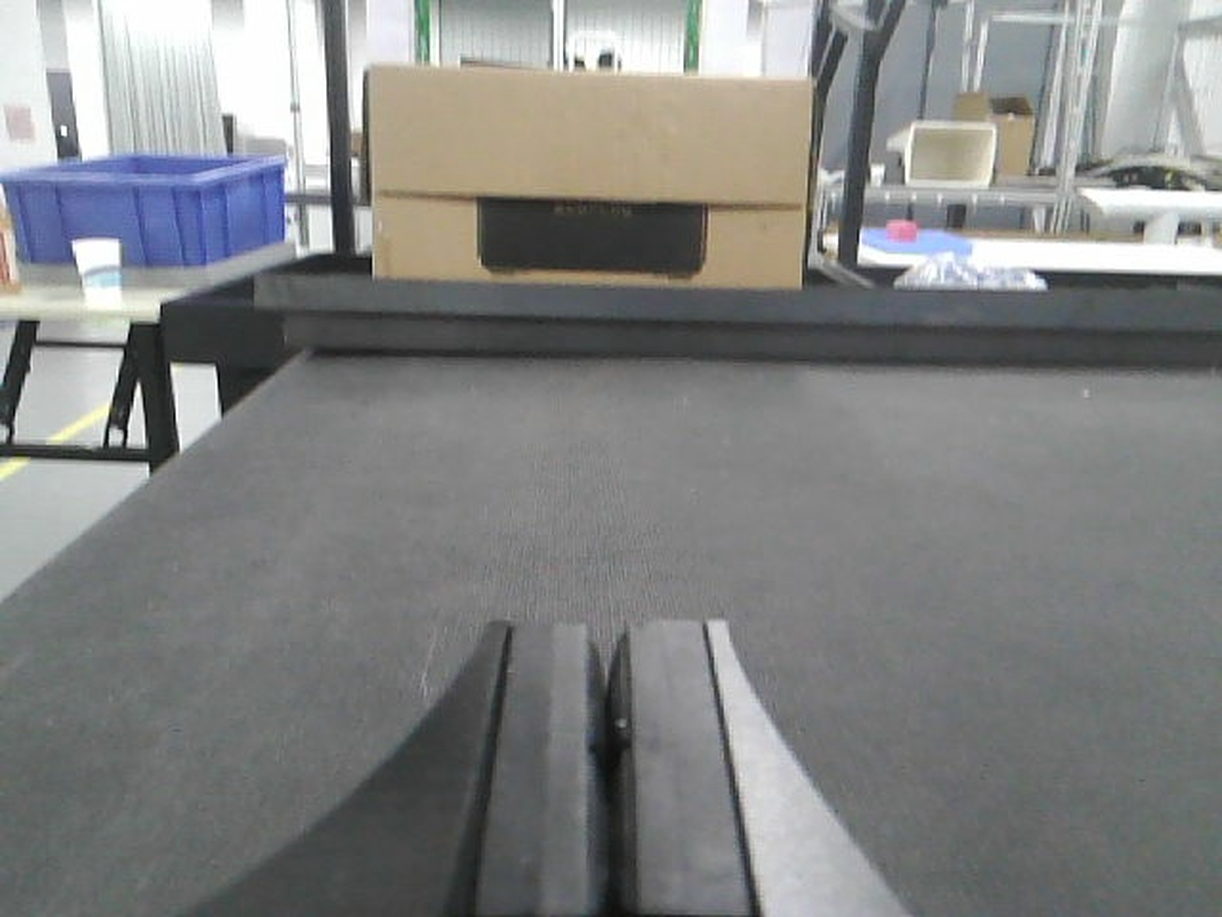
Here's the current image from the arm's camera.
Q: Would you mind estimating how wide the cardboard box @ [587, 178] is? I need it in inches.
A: Probably around 8.3 in.
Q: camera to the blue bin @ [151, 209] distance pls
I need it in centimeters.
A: Estimated at 145.1 cm.
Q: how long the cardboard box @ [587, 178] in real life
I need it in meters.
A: 0.452 m.
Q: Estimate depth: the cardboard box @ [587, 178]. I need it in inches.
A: 37.6 in.
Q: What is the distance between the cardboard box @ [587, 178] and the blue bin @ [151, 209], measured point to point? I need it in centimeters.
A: approx 83.3 cm
